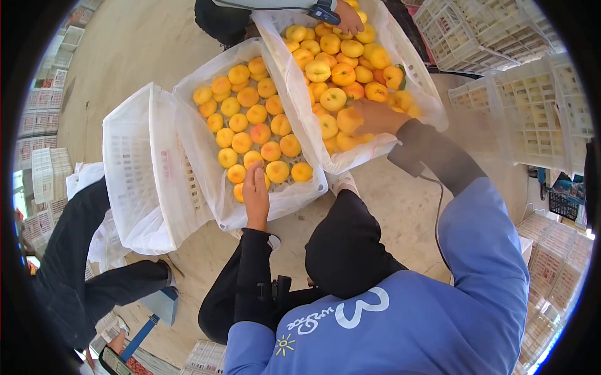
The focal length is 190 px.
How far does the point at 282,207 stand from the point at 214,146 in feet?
1.20

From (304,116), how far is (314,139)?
0.169ft

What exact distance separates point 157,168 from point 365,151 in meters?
0.53

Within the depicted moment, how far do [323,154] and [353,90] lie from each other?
0.29 meters

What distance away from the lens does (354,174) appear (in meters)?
0.69

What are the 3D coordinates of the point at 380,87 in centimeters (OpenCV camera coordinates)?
(22.0, -29.2, 48.3)

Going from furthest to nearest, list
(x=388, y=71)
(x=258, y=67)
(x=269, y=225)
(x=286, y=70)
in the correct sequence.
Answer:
(x=269, y=225), (x=258, y=67), (x=388, y=71), (x=286, y=70)

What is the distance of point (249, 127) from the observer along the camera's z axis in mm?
631

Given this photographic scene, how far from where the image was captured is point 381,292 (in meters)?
0.22

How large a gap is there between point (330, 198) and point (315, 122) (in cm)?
36.5

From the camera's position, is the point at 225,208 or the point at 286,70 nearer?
the point at 286,70

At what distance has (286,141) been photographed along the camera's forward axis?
0.61 m

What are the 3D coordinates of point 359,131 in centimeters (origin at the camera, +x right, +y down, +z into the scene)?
(12.7, -12.9, 43.5)

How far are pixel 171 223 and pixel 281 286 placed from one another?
13.77 inches

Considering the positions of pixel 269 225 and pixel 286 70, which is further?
pixel 269 225

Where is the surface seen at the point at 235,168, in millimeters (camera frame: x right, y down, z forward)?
(-240, -58, 622)

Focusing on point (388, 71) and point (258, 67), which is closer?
point (388, 71)

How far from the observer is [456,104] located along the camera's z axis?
0.59 metres

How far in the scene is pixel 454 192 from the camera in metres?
0.27

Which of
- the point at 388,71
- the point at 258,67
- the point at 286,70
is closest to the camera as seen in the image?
the point at 286,70

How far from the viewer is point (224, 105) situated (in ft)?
1.95

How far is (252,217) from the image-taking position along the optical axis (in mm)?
378

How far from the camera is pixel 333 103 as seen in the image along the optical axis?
48.5 centimetres
